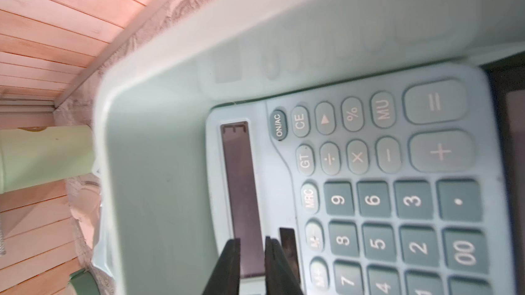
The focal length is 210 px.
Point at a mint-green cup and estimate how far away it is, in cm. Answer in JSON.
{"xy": [35, 160], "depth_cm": 37.3}
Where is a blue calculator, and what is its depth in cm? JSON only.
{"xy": [403, 204], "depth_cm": 10.3}
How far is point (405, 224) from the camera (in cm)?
10.3
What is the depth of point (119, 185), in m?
0.103
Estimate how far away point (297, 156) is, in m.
0.128
